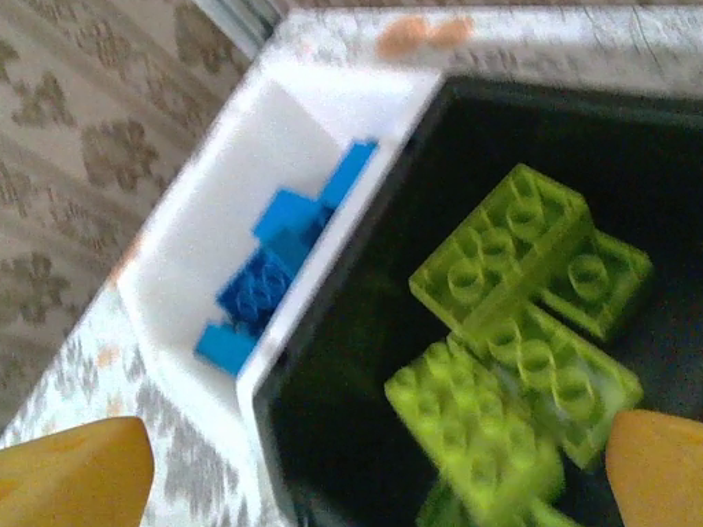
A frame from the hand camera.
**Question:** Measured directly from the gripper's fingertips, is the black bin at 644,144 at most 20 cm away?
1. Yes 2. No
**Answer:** 1.

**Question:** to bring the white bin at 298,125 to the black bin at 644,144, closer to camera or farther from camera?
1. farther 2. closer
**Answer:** 2.

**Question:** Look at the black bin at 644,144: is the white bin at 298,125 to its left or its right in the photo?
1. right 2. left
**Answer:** 2.

